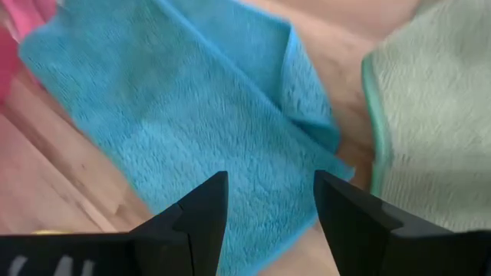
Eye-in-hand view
Q: Side offset from my fingertips to the teal towel at <181, 80>? Reply in plain English.
A: To be in line with the teal towel at <181, 80>, the fingertips should slide 7 cm left.
Q: Compute the distance along the gripper's forward axis from the finger tips to the teal towel at <181, 80>. Reply in plain English.
A: Along where the gripper points, the separation between its tips and the teal towel at <181, 80> is 11 cm.
Q: I'd like to know the vertical offset, gripper frame, from my fingers' line to the teal towel at <181, 80>. Reply in plain English.
A: In gripper coordinates, the vertical delta from the gripper's pointing axis to the teal towel at <181, 80> is 3 cm up.
